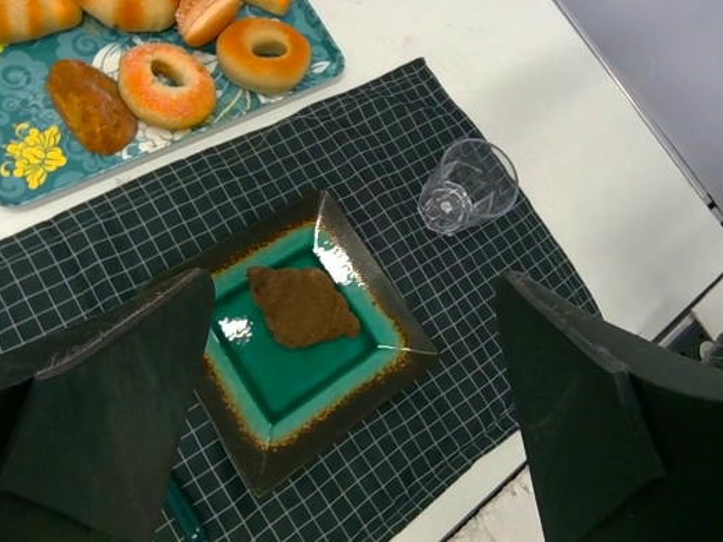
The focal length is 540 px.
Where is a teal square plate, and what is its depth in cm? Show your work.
Location: (279, 403)
Endpoints: (224, 241), (349, 428)
Span in pixels = √((349 - 224)² + (428 - 241)²) = 225 px
Real span ≈ 20.5 cm
Distance = focal length × real span / span in pixels = 540 × 20.5 / 225 = 49.2 cm
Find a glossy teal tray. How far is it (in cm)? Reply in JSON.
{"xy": [22, 154], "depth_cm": 49.2}
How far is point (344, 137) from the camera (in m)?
0.592
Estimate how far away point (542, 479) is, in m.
0.111
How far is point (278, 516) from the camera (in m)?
0.458
